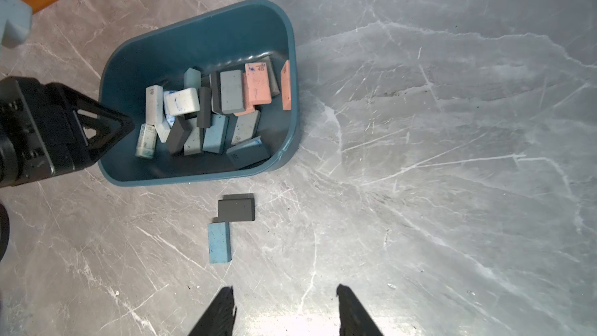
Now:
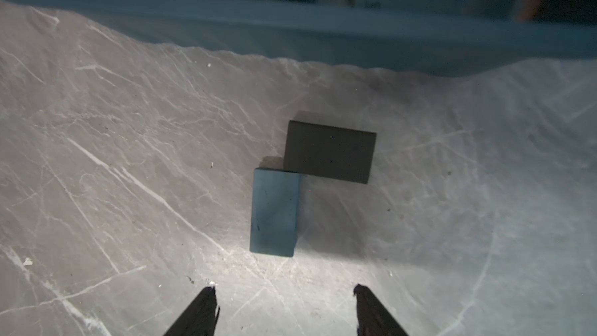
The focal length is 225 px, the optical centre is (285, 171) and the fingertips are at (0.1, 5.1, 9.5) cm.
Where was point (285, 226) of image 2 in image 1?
[222, 248]
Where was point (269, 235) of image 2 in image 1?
[216, 254]
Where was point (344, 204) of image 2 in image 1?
[249, 232]
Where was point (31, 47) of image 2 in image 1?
[123, 190]
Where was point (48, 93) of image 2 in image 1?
[129, 208]
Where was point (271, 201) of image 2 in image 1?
[215, 237]
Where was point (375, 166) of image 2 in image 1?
[258, 212]
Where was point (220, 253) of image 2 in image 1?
[200, 269]
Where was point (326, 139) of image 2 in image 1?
[233, 205]
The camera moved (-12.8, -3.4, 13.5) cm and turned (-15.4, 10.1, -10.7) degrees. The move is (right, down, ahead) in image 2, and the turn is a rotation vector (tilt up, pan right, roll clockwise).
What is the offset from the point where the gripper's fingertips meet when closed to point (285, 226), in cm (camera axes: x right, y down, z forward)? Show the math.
Same point in image 1: (222, 248)
Lens distortion: small
Corrected for the turn = (222, 248) rotated by (15.4, -10.1, 10.7) degrees = (173, 171)
Disparity in x = 173 − 285 = -112 px
Pixels from centre = 173 − 285 = -112 px
Depth = (focal length × move right − pixels from centre × move ahead) / disparity = (225 × (-12.8) − (-112) × 13.5) / (-112) = (-2880 − (-1512)) / (-112) = -1368 / (-112) = 12.2 cm
Right of the camera ≈ 0.0 cm
Down from the camera ≈ 2.8 cm
From the fingertips = (right, down, depth) − fingertips = (0.0, 2.8, 12.2) − (0.1, 5.1, 9.5) = (-0.1, -2.3, 2.7) cm
If I closed now, would that point be between the fingertips? no
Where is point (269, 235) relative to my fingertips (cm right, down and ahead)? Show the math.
Same point in image 1: (216, 254)
Lens distortion: small
Corrected for the turn = (216, 254) rotated by (15.4, -10.1, 10.7) degrees = (166, 176)
Disparity in x = 166 − 269 = -103 px
Pixels from centre = 166 − 285 = -119 px
Depth = (focal length × move right − pixels from centre × move ahead) / disparity = (225 × (-12.8) − (-119) × 13.5) / (-103) = (-2880 − (-1606.5)) / (-103) = -1273.5 / (-103) = 12.4 cm
Right of the camera ≈ -0.9 cm
Down from the camera ≈ 3.3 cm
From the fingertips = (right, down, depth) − fingertips = (-0.9, 3.3, 12.4) − (0.1, 5.1, 9.5) = (-1.0, -1.8, 2.9) cm
If I closed now, would that point be between the fingertips? no
